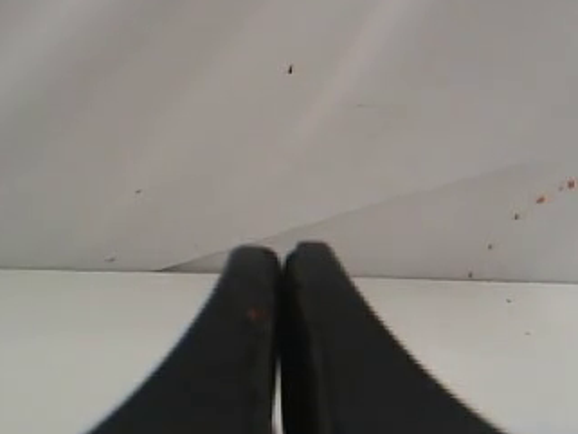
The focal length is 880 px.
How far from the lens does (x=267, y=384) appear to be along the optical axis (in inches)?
3.32

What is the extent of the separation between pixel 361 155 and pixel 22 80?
0.944 feet

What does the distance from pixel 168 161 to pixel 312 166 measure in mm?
123

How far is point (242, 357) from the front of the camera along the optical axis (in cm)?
8.8

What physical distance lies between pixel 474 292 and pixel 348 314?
2.434ft

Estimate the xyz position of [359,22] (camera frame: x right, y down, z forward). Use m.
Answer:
(0.057, -0.155, 0.698)

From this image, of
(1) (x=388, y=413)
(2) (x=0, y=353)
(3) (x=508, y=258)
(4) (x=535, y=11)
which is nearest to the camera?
(1) (x=388, y=413)

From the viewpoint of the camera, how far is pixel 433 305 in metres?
0.791

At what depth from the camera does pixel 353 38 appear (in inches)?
27.76

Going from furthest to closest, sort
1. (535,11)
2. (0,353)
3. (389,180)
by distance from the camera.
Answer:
(389,180) > (535,11) > (0,353)

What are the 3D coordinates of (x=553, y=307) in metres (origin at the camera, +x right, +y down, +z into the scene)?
(0.236, 0.078, 0.814)

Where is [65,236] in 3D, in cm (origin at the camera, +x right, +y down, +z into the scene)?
(-19.2, 1.7, 76.9)

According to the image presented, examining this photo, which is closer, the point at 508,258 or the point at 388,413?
the point at 388,413

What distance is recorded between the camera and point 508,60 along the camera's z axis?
72.8 centimetres

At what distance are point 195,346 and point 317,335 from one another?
0.013 m

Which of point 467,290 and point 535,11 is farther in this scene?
point 467,290

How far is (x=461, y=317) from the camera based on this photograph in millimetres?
775

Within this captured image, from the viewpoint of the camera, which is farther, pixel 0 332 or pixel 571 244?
pixel 571 244

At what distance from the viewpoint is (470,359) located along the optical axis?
71.5 centimetres

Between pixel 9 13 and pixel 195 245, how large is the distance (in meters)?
0.256

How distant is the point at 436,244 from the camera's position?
823 millimetres

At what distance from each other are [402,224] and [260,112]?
0.174 m

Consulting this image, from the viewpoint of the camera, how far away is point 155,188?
755mm
